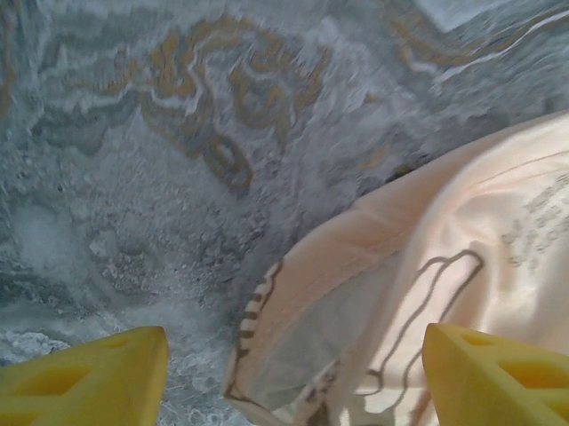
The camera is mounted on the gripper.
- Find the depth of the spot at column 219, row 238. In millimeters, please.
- 105 mm
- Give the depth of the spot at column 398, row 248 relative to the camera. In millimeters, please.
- 105 mm
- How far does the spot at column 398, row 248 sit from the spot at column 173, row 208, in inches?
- 2.7 in
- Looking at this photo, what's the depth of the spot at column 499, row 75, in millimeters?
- 110 mm
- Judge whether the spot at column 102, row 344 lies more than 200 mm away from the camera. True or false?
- False
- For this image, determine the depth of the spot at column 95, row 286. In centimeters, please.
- 10.2 cm
